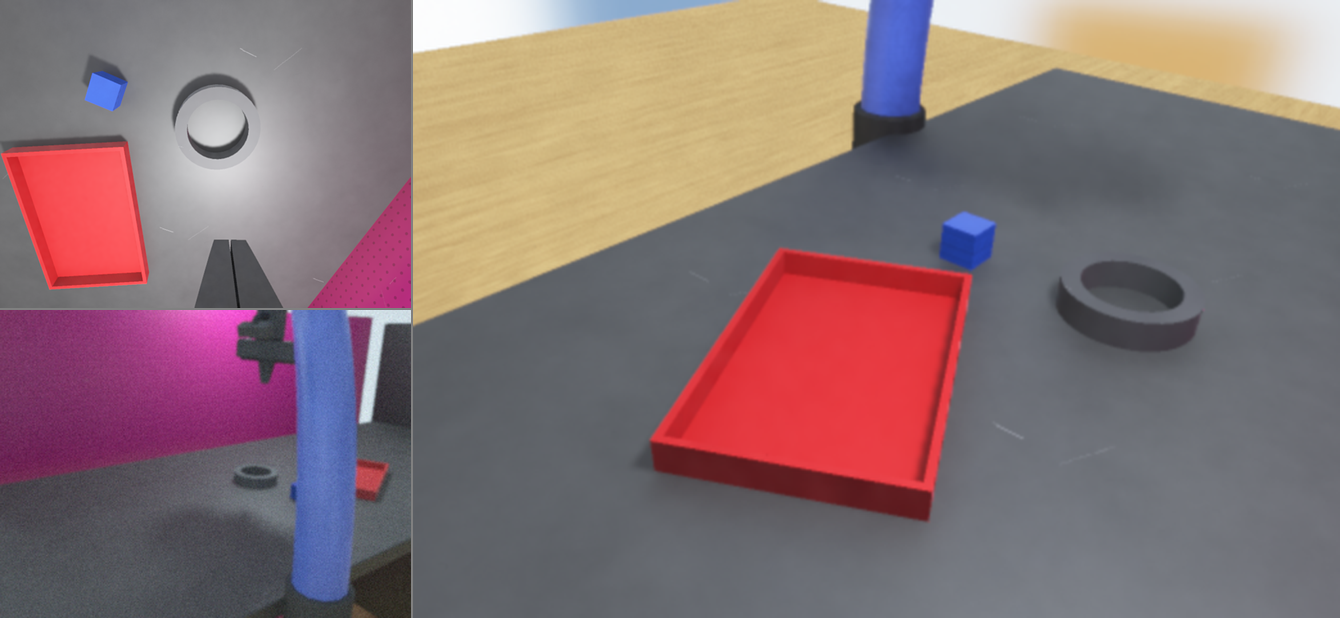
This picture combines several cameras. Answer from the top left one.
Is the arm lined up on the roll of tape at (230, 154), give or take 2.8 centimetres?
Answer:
nope
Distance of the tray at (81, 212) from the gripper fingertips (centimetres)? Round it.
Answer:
32 centimetres
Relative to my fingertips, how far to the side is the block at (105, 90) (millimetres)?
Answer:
124 millimetres to the left
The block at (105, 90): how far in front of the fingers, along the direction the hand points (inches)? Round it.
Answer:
8 inches
